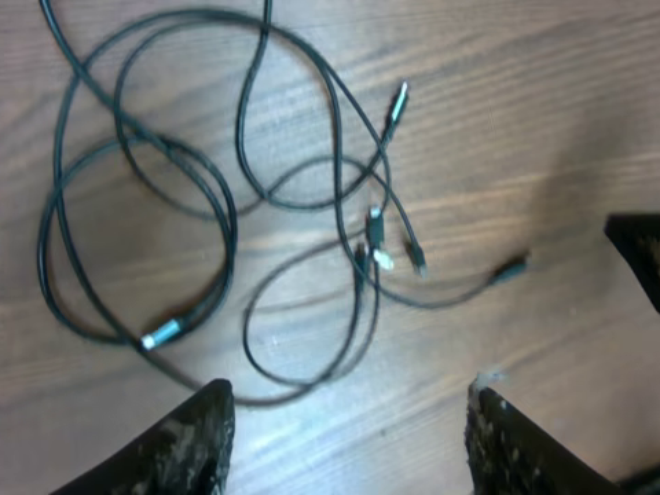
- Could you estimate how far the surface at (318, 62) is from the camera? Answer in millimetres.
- roughly 318 mm
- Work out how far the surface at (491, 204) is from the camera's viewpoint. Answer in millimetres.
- roughly 375 mm
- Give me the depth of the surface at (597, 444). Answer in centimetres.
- roughly 46.4 cm
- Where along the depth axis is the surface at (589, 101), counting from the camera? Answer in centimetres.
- roughly 37.5 cm
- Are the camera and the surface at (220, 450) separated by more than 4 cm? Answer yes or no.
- yes
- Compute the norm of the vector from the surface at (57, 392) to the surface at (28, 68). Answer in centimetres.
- roughly 21.9 cm
